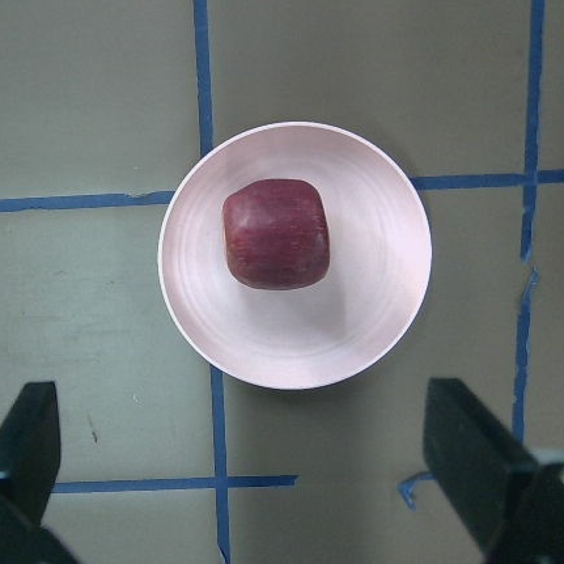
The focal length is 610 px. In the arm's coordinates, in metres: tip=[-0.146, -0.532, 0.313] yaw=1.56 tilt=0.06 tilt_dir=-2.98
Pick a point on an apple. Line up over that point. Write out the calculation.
Apple: at (278, 246)
Spot straight below the gripper: (226, 252)
Gap right in the picture ≈ 0.032 m
Gap up in the picture ≈ 0.005 m
Picture right, in the arm's axes = (cos(yaw), sin(yaw)) = (cos(1.56), sin(1.56)) = (0.011, 1.000)
Picture up, in the arm's axes = (-sin(yaw), cos(yaw)) = (-1.000, 0.011)
Move = gap right × picture right + gap up × picture up = 0.032 × (0.011, 1.000) + 0.005 × (-1.000, 0.011) = (-0.005, 0.032) m
Target = tip + move = (-0.146, -0.532) + (-0.005, 0.032) = (-0.151, -0.500) m
Distance to move = √((-0.005)² + 0.032²) = 0.032 m
Lined up to begin with (within 0.02 m)? 0.032 ≥ 0.02, so no
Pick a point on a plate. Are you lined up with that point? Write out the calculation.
Plate: at (312, 335)
Spot straight below the gripper: (226, 252)
Gap right in the picture ≈ 0.066 m
Gap up in the picture ≈ -0.075 m
Picture right, in the arm's axes = (cos(yaw), sin(yaw)) = (cos(1.56), sin(1.56)) = (0.011, 1.000)
Picture up, in the arm's axes = (-sin(yaw), cos(yaw)) = (-1.000, 0.011)
Move = gap right × picture right + gap up × picture up = 0.066 × (0.011, 1.000) + (-0.075) × (-1.000, 0.011) = (0.076, 0.065) m
Target = tip + move = (-0.146, -0.532) + (0.076, 0.065) = (-0.070, -0.467) m
Distance to move = √(0.076² + 0.065²) = 0.100 m
Lined up (within 0.02 m)? 0.100 ≥ 0.02, so no
